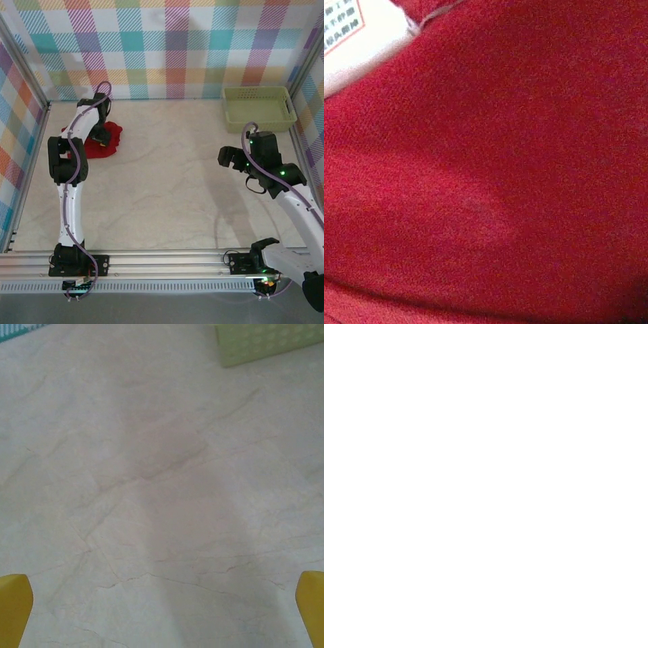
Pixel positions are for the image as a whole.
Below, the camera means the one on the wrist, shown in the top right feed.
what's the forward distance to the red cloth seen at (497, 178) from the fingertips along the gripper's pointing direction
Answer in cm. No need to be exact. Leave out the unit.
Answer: 1
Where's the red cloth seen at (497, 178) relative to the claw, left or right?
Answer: right
